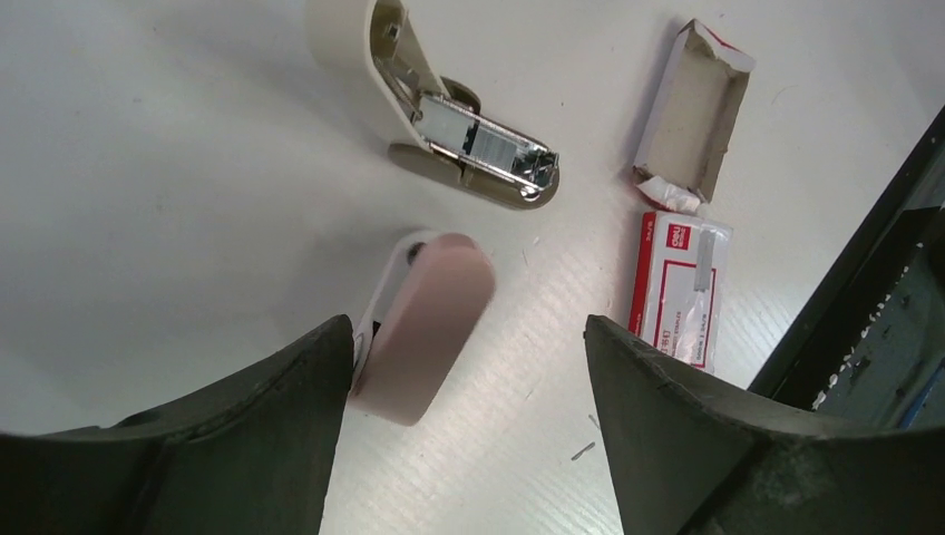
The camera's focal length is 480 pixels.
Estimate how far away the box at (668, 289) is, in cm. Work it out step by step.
True size ~ 3.8 cm
Edge pixels: (634, 285), (720, 296)
Size in pixels = sqrt((720 - 634)**2 + (296 - 285)**2) = 87 px
Depth = focal length * true size / size in pixels = 480 * 3.8 / 87 = 21.0 cm
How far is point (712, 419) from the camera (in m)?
0.072
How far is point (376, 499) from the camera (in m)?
0.173
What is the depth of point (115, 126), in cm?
14.4
